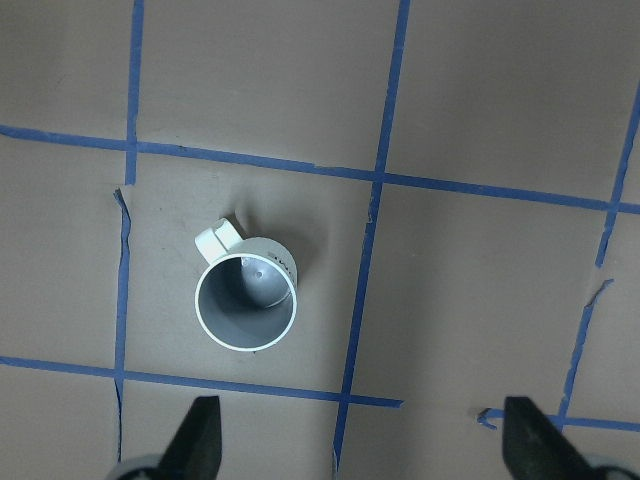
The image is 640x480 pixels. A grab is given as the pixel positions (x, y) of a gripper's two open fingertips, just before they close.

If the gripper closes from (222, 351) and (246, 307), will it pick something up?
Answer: Yes

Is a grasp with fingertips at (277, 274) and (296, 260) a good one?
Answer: Yes

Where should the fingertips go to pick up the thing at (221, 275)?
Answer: [[202, 257], [303, 268]]

